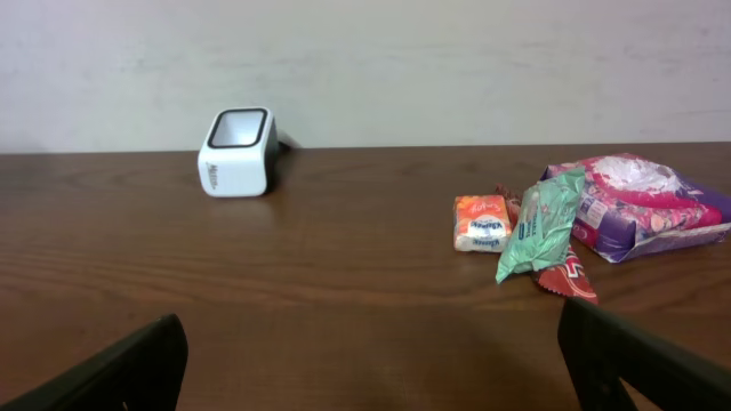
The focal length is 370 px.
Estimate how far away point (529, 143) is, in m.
0.59
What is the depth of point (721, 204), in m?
0.34
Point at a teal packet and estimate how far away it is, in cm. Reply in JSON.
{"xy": [537, 249], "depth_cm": 31.2}
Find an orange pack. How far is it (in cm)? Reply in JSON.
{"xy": [483, 230], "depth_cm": 36.3}
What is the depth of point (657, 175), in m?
0.36
